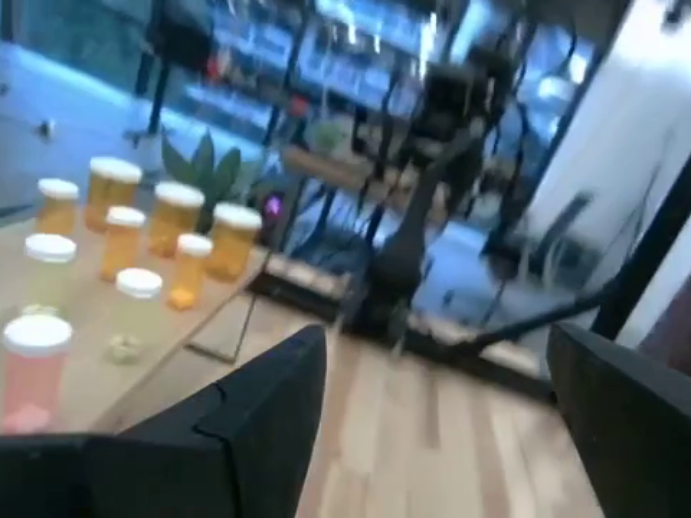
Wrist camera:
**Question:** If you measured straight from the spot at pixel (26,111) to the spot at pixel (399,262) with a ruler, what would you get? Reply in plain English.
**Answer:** Estimated: 4.3 metres.

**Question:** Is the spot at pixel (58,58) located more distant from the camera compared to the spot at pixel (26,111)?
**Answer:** Yes

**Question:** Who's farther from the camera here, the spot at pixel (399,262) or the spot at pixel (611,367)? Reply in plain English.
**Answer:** I think the spot at pixel (399,262).

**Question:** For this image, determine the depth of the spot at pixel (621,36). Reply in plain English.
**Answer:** The spot at pixel (621,36) sits about 3.6 metres away.

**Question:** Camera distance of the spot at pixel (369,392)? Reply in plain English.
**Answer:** It's 0.7 metres away.

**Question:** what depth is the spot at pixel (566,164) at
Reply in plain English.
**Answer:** 3.9 metres, roughly.

